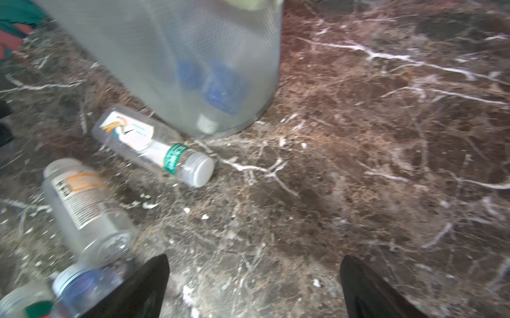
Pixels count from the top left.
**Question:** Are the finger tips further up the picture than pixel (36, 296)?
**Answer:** Yes.

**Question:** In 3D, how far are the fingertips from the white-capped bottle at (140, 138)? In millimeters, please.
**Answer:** 203 millimeters.

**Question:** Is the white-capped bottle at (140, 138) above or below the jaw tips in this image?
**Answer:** Above.

